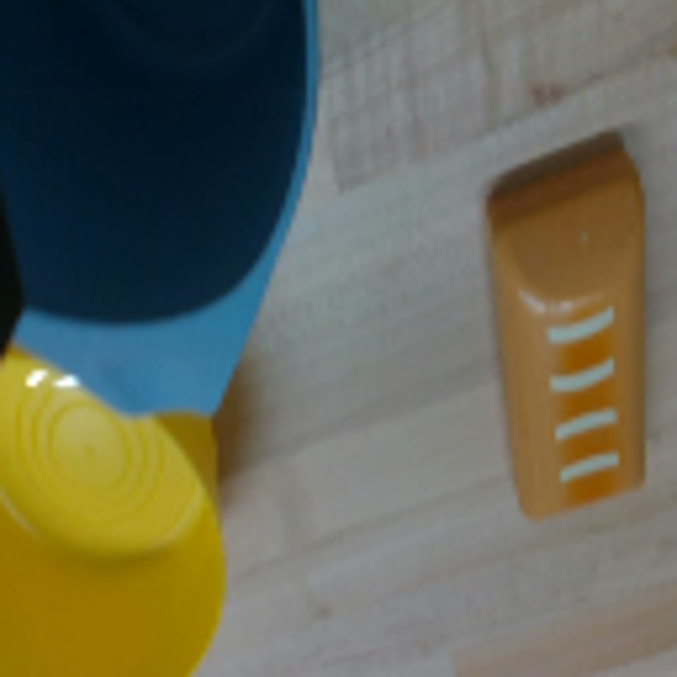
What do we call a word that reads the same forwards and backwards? It is called a palindrome.
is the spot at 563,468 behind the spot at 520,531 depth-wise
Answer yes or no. no
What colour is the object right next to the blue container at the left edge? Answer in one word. Yellow
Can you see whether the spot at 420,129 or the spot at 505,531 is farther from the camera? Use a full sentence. Given the spot at 420,129 and the spot at 505,531, the farther one from the lens is the spot at 505,531.
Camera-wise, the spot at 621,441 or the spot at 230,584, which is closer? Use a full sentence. Depth-wise, of the spot at 621,441 and the spot at 230,584, the nearer is the spot at 621,441.
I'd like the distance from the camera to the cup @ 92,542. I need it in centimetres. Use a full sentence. Seen from the camera, the cup @ 92,542 lies at a depth of 27.1 centimetres.
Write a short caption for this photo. A striped orange object lies on a wooden surface beside a blue container and a yellow one.
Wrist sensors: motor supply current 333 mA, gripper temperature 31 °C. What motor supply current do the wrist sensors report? The motor supply current is 333 mA.
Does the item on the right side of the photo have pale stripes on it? Yes, it does.
